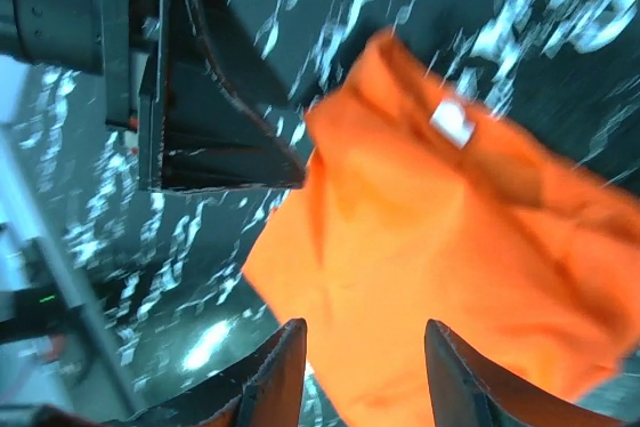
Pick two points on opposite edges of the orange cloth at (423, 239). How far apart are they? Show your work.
True size: about 19.6 cm
Opposite edges: (307, 123), (579, 395)
Apparent size = sqrt((579 - 307)^2 + (395 - 123)^2) = 385 px
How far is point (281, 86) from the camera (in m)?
0.303
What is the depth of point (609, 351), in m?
0.197
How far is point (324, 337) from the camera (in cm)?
28.9
